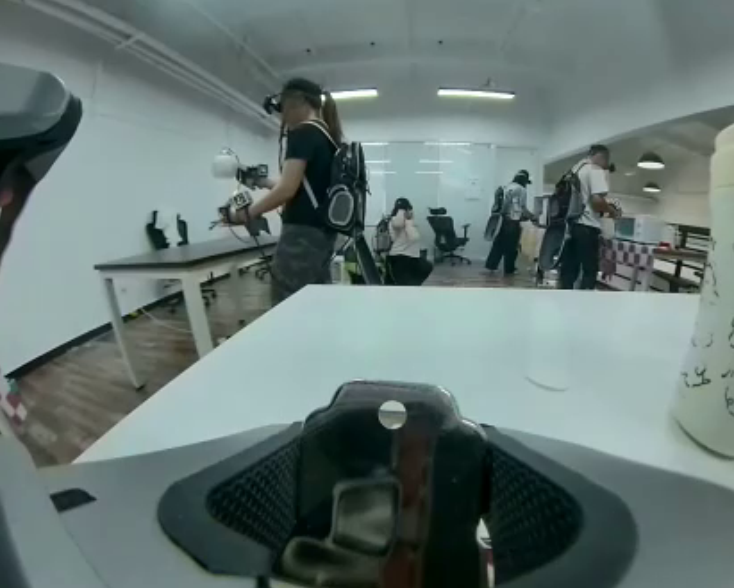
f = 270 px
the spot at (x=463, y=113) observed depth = 14 ft
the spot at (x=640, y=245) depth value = 5 ft
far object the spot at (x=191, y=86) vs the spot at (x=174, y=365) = The spot at (x=191, y=86)
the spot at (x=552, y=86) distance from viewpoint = 11 ft
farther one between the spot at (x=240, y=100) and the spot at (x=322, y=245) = The spot at (x=240, y=100)
